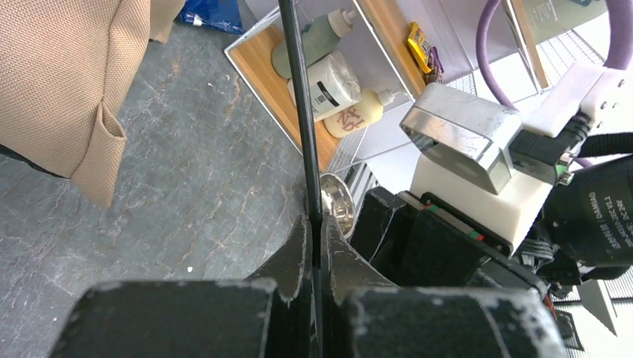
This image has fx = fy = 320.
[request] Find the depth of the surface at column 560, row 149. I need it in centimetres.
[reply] about 12 centimetres
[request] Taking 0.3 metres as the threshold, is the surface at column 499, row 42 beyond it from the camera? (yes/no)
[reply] yes
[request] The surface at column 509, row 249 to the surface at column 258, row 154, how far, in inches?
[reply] about 18 inches
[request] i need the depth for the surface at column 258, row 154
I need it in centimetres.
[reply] about 56 centimetres
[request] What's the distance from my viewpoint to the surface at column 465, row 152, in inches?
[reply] about 5 inches
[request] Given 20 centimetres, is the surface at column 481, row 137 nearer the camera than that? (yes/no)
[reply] yes
